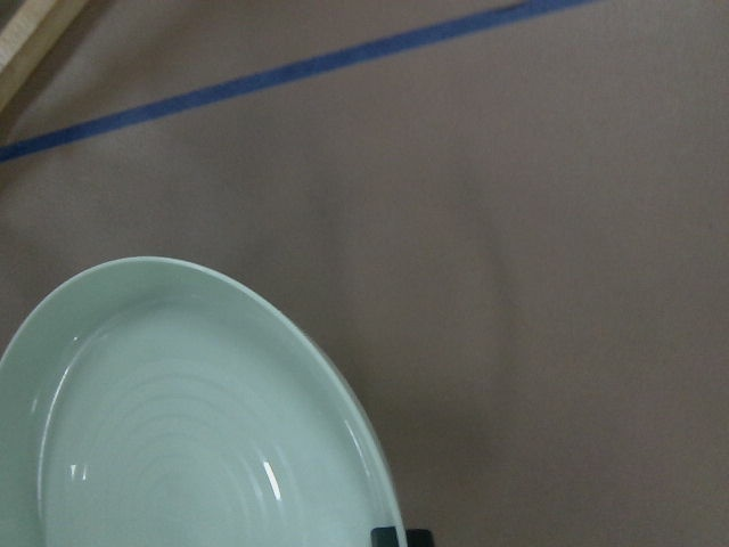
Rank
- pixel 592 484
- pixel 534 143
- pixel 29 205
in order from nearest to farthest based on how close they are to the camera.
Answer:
1. pixel 592 484
2. pixel 534 143
3. pixel 29 205

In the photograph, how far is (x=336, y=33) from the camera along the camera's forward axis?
0.257 meters

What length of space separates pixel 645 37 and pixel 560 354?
0.442 ft

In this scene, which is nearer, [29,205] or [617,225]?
[617,225]

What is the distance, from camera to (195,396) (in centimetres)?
20.1

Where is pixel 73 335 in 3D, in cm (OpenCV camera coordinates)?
(-12.2, 2.5, 22.1)

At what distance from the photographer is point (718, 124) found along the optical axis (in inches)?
8.00

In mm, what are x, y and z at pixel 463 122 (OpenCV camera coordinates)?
(43, -68, 233)

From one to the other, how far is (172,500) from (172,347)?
0.189 feet

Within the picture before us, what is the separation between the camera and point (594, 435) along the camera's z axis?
0.203 m

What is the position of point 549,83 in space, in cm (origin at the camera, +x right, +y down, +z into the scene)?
(7.8, -8.2, 22.4)

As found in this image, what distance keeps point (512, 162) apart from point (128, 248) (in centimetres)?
19.3

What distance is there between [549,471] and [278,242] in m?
0.151

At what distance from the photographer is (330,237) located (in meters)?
0.242

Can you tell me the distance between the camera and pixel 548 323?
0.212 m

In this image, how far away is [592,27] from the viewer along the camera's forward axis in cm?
22.3

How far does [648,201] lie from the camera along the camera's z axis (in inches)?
8.15

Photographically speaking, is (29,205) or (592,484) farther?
(29,205)

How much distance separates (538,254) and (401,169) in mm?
70

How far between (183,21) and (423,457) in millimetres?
254

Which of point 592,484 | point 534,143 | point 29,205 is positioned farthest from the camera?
point 29,205

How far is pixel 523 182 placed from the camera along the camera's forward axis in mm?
222
